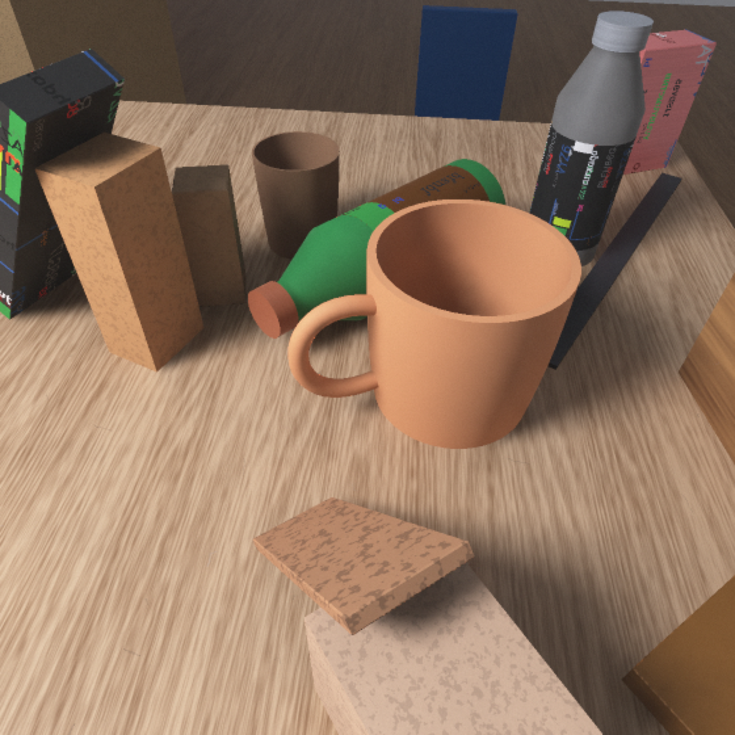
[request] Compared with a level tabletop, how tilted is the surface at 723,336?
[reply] 90°
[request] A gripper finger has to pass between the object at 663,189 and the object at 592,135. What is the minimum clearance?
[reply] 0.4 centimetres
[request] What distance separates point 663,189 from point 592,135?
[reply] 18.5 centimetres
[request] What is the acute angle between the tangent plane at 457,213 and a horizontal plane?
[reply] 90°
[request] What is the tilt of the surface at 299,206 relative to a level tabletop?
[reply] 87°
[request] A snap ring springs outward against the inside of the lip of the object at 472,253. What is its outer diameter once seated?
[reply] 9.0 centimetres
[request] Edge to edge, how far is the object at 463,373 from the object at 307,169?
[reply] 9.9 centimetres
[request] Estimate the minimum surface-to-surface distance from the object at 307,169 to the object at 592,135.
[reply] 13.6 centimetres
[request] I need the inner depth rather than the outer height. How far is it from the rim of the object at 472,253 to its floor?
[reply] 8.9 centimetres
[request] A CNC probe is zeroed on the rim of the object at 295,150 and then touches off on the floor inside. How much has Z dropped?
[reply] 6.3 centimetres
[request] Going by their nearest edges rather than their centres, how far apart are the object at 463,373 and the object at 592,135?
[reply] 9.7 centimetres
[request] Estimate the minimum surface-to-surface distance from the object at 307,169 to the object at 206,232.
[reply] 2.8 centimetres
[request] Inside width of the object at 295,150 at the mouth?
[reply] 5.5 centimetres
